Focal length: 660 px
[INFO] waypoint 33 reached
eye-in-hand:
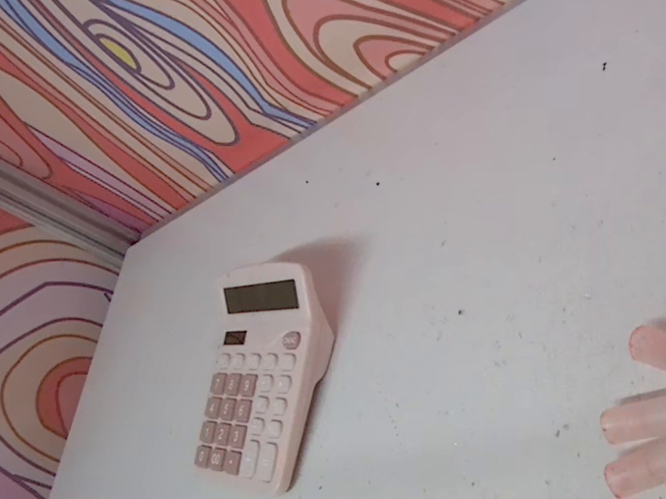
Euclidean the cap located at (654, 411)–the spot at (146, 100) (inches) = 23.8
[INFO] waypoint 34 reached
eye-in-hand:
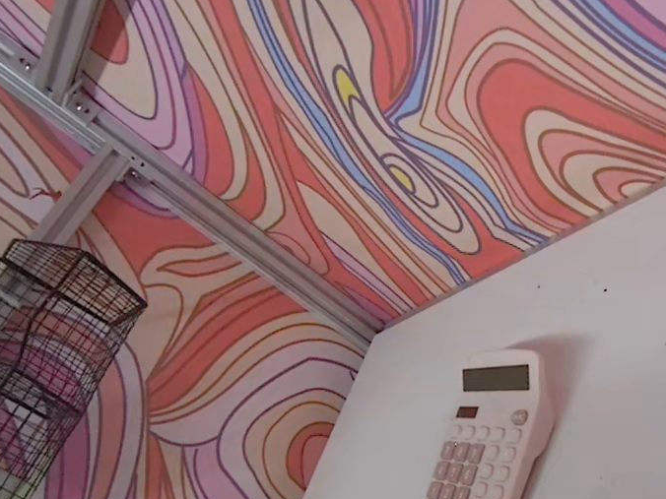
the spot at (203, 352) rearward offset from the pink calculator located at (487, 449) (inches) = 16.0
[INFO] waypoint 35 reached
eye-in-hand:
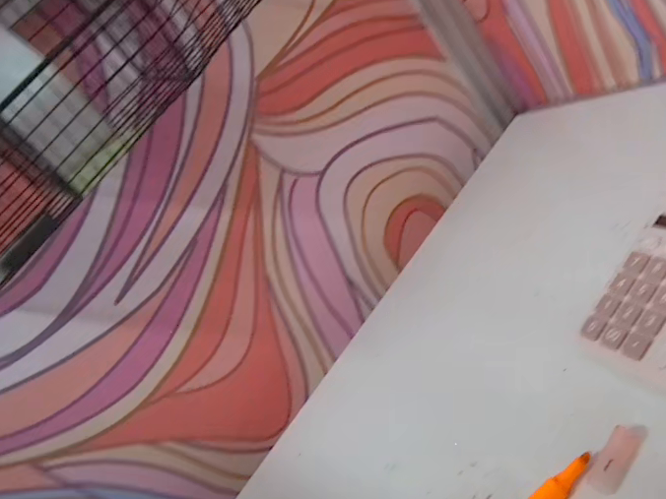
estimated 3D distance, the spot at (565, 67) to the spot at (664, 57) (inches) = 5.1
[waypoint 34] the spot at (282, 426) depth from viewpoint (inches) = 35.6
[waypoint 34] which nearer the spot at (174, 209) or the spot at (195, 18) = spot at (195, 18)
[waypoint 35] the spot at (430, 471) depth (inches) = 18.1
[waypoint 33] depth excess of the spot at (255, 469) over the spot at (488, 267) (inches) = 2.5
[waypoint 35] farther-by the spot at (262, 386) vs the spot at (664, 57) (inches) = 3.8
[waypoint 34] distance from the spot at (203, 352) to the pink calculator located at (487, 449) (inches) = 19.3
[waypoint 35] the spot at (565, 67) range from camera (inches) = 29.3
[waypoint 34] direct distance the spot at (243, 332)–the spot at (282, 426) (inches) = 4.9
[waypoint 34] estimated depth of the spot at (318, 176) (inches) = 32.7
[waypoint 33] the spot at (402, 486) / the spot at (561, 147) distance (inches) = 8.0
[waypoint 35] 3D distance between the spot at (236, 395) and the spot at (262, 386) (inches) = 1.1
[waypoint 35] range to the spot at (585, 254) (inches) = 19.9
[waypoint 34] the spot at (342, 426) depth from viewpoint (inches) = 33.2
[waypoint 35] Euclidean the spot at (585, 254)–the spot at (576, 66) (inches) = 11.9
